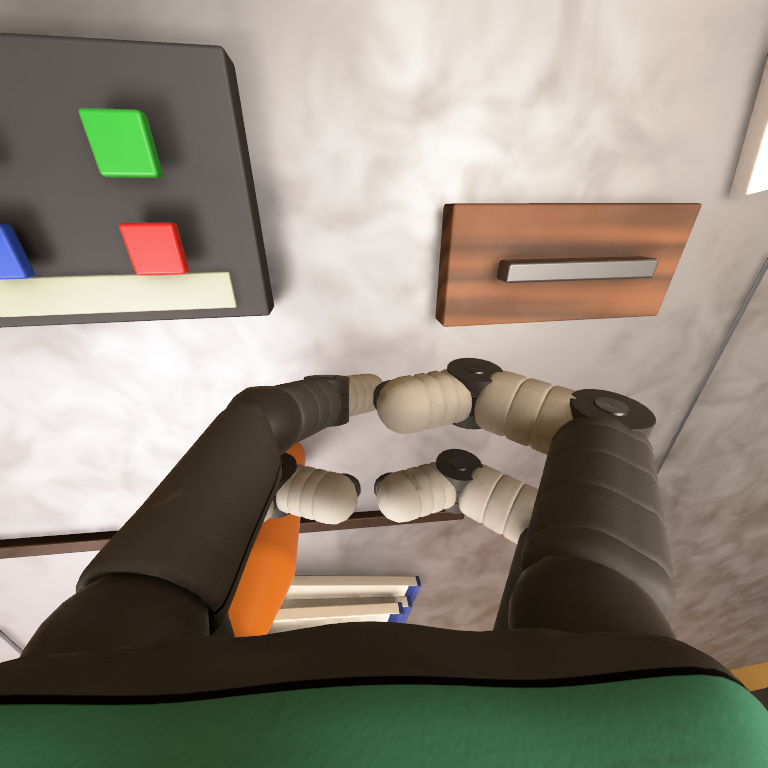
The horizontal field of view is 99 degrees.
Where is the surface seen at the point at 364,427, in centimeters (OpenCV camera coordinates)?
(-1.8, 4.0, 29.6)

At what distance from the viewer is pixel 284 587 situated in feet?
0.619

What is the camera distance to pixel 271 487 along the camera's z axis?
0.064 meters

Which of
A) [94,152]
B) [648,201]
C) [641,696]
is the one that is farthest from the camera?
[648,201]

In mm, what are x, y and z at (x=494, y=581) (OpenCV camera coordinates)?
(155, 277, 454)

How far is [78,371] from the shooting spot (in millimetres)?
234

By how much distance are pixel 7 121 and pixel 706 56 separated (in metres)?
0.391

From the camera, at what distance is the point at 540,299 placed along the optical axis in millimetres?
238

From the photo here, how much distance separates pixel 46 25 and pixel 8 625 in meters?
0.532

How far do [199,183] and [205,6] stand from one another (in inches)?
3.21

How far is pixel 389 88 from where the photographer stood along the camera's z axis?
0.611ft

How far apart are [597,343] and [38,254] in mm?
401

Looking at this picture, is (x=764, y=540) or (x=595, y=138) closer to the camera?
(x=595, y=138)

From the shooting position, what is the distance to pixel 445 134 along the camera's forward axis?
0.201 metres

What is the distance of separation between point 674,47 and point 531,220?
128mm

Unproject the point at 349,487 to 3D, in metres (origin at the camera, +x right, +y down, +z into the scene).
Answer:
(-0.011, 0.034, 0.106)

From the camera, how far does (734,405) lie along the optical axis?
35.7 centimetres

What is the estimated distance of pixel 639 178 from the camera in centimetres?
23.0

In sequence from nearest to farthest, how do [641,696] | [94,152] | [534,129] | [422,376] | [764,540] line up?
[641,696]
[422,376]
[94,152]
[534,129]
[764,540]

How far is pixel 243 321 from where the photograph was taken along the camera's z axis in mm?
235

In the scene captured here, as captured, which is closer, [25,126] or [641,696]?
[641,696]

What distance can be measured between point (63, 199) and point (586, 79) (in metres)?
0.307
